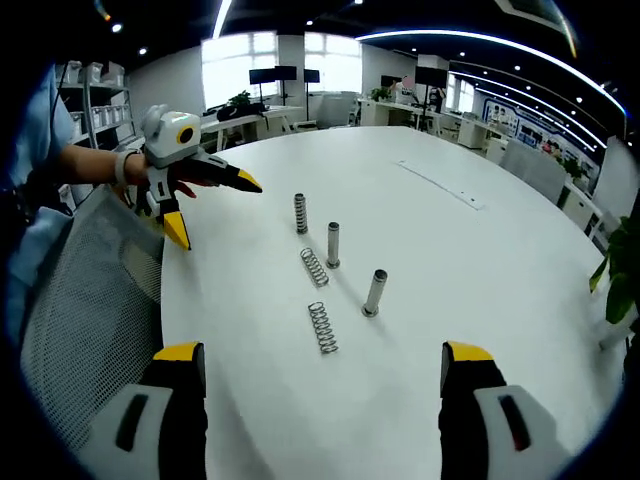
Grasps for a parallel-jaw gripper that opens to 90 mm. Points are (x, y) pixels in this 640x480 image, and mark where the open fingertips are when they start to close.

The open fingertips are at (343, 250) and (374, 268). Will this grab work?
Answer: No

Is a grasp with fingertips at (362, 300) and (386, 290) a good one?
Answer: Yes

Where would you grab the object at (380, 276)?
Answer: [[359, 300], [388, 288]]

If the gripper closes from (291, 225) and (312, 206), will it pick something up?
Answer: Yes

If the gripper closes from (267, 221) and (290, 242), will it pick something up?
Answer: No

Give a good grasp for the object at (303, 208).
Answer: [[288, 216], [314, 213]]

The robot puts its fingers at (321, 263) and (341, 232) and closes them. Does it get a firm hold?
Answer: Yes

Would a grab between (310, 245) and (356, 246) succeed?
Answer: Yes

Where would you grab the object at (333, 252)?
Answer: [[325, 254], [341, 240]]

